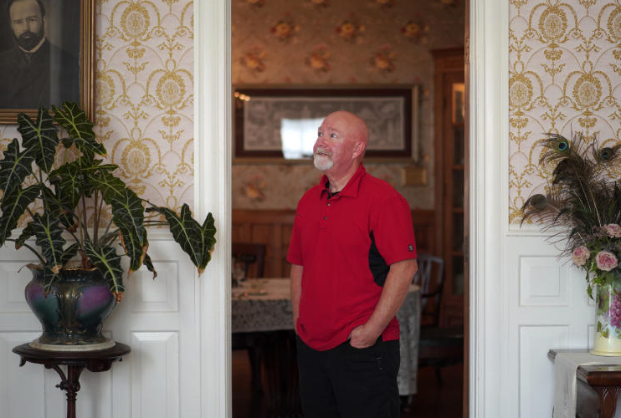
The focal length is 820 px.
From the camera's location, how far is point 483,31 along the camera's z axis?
337cm

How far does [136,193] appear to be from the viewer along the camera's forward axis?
337 centimetres

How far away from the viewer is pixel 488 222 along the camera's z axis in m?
3.35

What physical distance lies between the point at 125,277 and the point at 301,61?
414 centimetres

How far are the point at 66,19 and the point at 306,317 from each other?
1.60 metres

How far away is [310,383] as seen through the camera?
9.52 ft

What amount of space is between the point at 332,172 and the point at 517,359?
1169 millimetres

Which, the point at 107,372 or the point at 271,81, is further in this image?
the point at 271,81

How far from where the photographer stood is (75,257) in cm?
347

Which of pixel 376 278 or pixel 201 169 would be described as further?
pixel 201 169

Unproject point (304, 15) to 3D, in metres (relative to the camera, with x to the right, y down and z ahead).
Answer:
(-0.05, -1.69, 7.16)

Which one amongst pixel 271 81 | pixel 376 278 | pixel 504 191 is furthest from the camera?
pixel 271 81

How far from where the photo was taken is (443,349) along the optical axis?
17.4 ft

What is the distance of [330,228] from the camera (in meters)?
2.87

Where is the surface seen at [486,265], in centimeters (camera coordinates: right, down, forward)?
(73, 23, 336)

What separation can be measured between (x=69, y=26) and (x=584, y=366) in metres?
2.44

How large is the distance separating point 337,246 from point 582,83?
4.40 feet

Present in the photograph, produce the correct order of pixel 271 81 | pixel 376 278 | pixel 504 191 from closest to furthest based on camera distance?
pixel 376 278 < pixel 504 191 < pixel 271 81

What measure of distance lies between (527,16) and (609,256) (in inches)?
41.5

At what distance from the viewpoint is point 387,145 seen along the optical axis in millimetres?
7075

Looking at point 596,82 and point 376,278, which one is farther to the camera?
point 596,82

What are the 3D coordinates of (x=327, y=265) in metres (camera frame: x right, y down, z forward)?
(0.06, 0.20, 2.86)

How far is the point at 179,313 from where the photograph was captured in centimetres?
339
